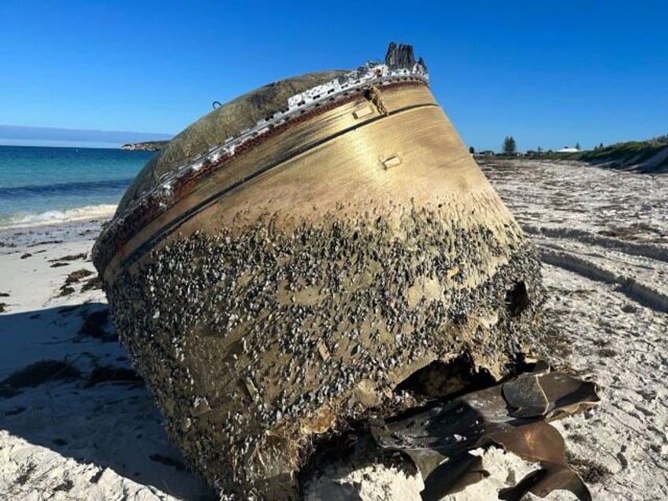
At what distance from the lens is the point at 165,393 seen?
290cm

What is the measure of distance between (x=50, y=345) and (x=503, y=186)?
1866 cm

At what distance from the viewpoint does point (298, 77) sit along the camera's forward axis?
3059 mm

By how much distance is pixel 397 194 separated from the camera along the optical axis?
2770mm

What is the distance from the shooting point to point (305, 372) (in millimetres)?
2576

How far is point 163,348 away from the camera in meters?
2.84

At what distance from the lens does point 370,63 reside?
2.90m

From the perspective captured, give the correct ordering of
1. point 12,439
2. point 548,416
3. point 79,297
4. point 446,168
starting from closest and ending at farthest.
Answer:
point 548,416 → point 446,168 → point 12,439 → point 79,297

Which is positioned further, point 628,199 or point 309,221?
point 628,199

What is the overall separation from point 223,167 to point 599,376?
3.67 metres

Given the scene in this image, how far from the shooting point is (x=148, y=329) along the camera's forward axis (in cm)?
290

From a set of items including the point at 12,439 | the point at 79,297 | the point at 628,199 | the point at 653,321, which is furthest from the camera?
the point at 628,199

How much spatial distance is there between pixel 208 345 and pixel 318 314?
57 cm

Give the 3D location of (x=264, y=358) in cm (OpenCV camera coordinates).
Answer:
(-33, 51, 261)

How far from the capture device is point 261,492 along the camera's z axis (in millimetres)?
2650

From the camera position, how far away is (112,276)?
3119 millimetres

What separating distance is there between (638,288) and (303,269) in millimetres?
5738

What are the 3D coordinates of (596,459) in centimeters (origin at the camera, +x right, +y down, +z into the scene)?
(165, 132, 346)

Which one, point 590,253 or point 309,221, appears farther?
point 590,253

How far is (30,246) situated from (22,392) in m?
10.2

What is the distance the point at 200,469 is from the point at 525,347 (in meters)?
1.90

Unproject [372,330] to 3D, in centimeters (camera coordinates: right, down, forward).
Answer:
(18, 38, 260)

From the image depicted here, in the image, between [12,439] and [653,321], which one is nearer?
[12,439]
